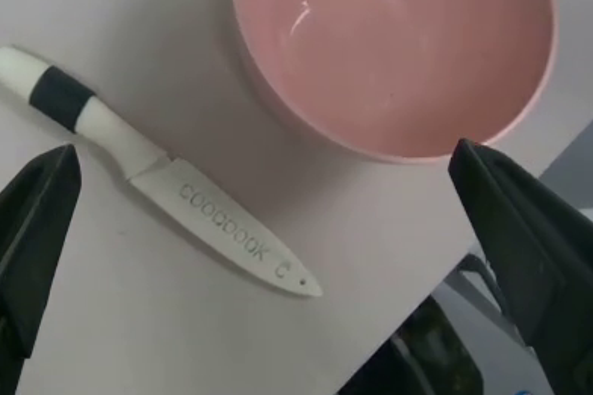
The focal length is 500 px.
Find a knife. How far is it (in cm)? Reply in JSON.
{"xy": [159, 176], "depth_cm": 24.9}
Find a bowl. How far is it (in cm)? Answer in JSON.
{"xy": [392, 24], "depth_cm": 27.8}
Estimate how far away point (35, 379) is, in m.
0.23
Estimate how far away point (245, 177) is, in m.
0.27
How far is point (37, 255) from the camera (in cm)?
10.0
